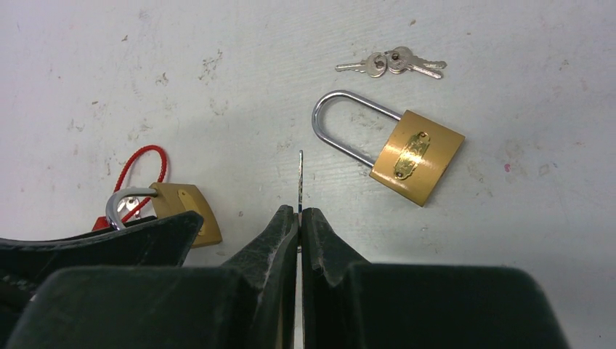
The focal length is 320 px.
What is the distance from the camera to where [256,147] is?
0.979 feet

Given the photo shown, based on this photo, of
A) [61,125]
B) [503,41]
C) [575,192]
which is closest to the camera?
[575,192]

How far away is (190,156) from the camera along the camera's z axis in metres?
0.331

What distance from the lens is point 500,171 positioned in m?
0.214

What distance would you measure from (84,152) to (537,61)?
49.1 centimetres

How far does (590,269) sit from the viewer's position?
0.190 m

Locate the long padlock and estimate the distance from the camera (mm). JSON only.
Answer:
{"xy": [416, 156], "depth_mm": 223}

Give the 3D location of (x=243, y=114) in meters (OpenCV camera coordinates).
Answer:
(-0.060, -0.058, 0.308)

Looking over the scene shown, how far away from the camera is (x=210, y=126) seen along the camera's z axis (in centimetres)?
32.4

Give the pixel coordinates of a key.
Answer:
(301, 174)

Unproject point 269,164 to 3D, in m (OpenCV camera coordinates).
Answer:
(-0.034, -0.008, 0.291)

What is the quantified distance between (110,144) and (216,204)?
18.4 cm

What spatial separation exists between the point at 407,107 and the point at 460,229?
0.098 meters

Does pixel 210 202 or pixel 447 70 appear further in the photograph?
pixel 210 202

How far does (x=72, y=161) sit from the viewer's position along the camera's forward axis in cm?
41.8

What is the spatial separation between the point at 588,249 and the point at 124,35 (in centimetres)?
50.3

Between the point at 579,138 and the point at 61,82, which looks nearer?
the point at 579,138

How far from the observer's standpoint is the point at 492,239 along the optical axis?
213 mm

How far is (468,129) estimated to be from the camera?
22.4cm
